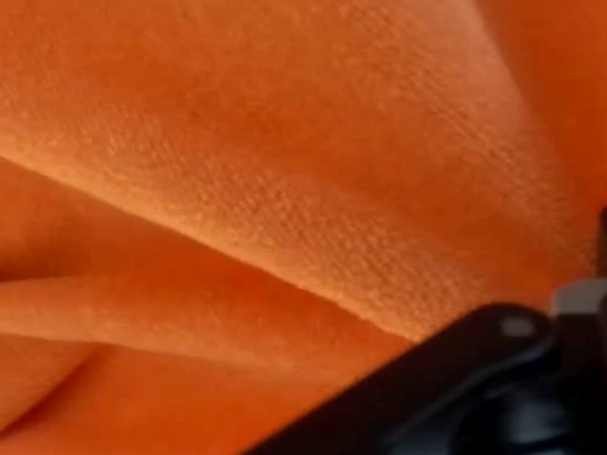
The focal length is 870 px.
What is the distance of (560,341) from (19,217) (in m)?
0.153

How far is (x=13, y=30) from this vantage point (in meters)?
0.199

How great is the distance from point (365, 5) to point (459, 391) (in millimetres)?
97

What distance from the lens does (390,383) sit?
10.8 centimetres

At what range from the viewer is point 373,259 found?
17.1 cm

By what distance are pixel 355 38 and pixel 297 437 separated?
0.099 metres

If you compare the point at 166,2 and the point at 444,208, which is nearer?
the point at 444,208

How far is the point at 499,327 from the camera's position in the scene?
0.382ft

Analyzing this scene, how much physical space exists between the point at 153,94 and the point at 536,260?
0.086 metres

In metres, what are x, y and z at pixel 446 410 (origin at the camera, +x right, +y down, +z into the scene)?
(0.017, 0.022, 0.103)

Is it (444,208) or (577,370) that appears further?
(444,208)

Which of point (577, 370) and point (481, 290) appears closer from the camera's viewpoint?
point (577, 370)

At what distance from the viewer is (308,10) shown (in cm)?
18.0

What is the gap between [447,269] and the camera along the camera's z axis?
0.548 ft

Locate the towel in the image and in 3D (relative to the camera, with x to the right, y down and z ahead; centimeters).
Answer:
(246, 36), at (-1.2, -4.0, 18.6)

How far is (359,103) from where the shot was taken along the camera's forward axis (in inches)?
6.99

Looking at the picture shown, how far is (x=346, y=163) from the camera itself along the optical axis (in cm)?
17.8

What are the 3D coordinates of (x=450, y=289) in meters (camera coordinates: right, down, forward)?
(0.028, 0.012, 0.166)
